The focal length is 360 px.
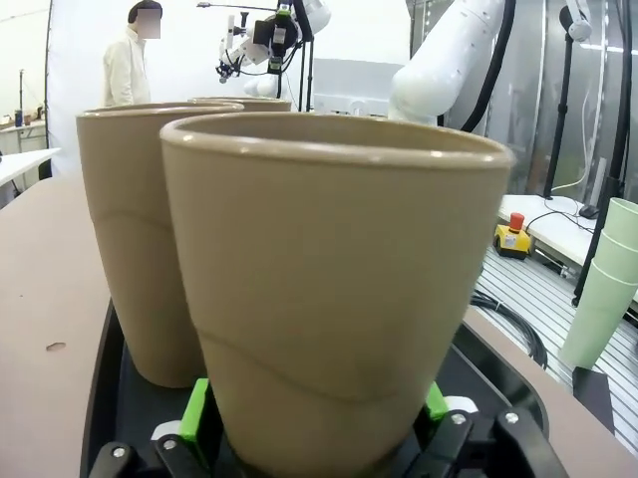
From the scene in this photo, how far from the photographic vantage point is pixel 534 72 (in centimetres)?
198.4

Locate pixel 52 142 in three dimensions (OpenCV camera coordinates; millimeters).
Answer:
(-2070, -821, 2260)

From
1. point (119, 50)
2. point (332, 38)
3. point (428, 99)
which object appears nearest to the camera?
point (428, 99)

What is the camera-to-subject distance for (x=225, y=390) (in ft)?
0.28

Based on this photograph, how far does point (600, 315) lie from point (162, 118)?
20.94 inches

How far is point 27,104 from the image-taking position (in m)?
2.44

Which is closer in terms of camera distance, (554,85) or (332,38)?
(554,85)

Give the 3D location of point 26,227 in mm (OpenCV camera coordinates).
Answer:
(-352, -23, 345)

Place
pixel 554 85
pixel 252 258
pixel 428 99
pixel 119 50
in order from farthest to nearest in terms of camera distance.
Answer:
pixel 554 85 > pixel 119 50 > pixel 428 99 > pixel 252 258

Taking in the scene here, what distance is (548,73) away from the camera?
186.8 cm

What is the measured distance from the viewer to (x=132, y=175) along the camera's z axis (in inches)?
4.83

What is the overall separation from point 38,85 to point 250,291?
3.54 m

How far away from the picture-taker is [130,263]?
0.465 ft

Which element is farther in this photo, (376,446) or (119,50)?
(119,50)

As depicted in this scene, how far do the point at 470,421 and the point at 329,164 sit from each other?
8.2 cm

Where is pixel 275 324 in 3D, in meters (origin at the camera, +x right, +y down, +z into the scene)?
(-0.007, 0.015, 0.066)

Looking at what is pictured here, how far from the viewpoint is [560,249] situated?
692 millimetres

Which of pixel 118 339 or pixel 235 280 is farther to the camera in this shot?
pixel 118 339

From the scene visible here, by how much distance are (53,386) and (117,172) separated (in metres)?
0.14

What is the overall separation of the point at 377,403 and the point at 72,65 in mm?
3128

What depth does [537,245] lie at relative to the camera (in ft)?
2.56

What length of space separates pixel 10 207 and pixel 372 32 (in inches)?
113.80

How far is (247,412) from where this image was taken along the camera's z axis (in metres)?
0.08
